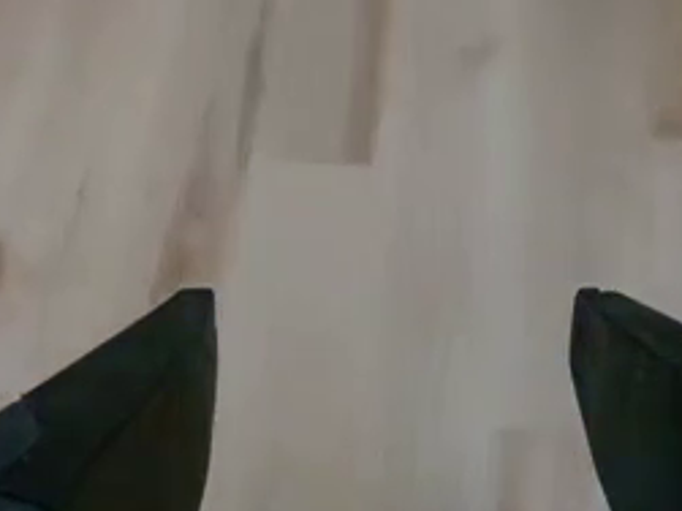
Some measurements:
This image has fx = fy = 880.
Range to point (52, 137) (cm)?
roughly 31 cm
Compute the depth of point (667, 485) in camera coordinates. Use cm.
roughly 9 cm
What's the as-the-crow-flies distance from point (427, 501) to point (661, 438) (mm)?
roughly 178 mm
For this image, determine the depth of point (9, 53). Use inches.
roughly 13 in
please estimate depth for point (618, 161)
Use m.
roughly 0.28 m
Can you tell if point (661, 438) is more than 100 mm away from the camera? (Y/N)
N
